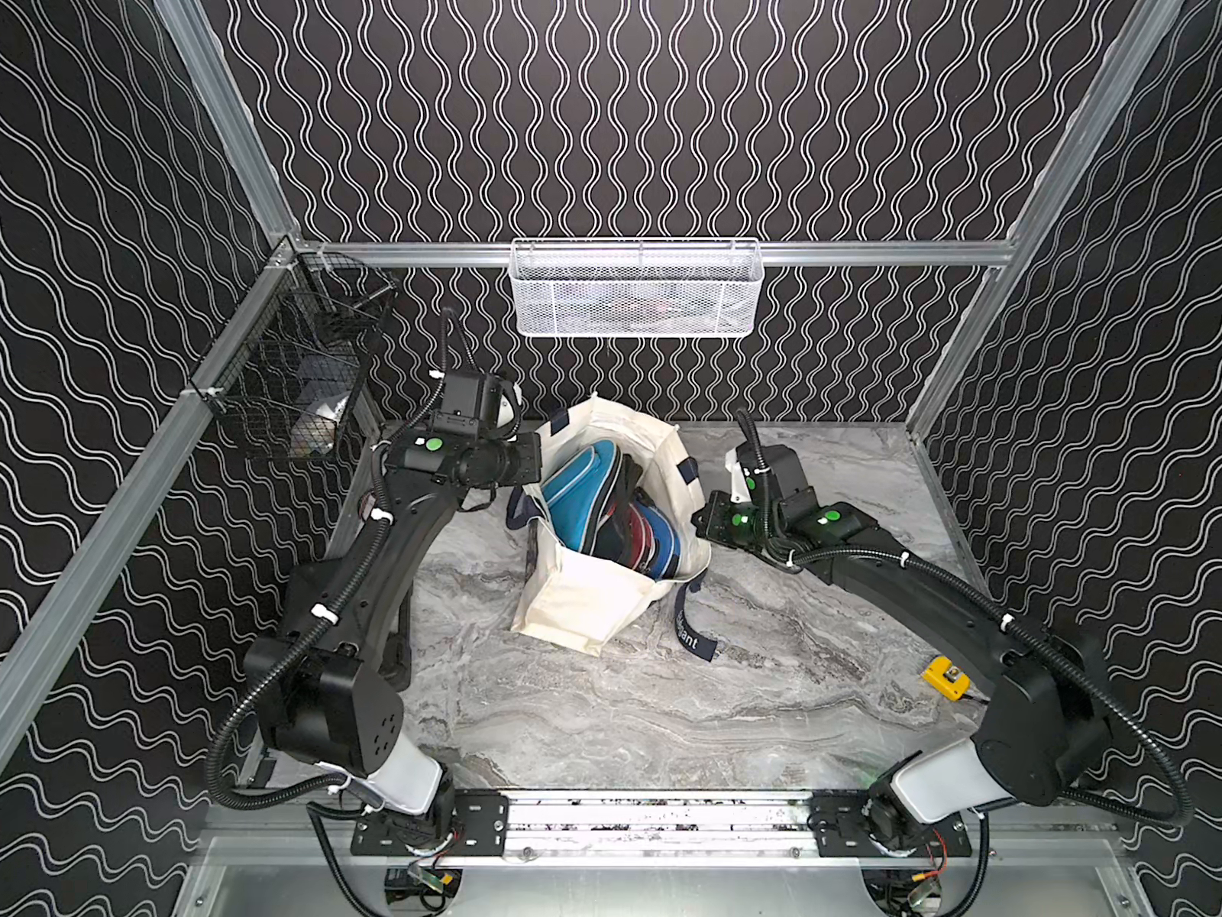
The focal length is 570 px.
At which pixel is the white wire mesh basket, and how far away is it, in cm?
(637, 286), 129.6 cm
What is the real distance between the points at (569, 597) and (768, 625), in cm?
35.5
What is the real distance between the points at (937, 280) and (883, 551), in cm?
70.3
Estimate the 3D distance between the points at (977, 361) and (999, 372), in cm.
7.0
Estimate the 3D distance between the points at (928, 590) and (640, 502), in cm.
54.9
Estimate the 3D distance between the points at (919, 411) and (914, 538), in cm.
32.5
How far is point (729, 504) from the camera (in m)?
0.76
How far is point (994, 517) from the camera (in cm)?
101.9
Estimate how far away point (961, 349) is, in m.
1.08
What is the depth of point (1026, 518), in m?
0.92
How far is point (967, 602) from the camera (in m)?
0.49
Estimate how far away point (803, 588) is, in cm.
98.8
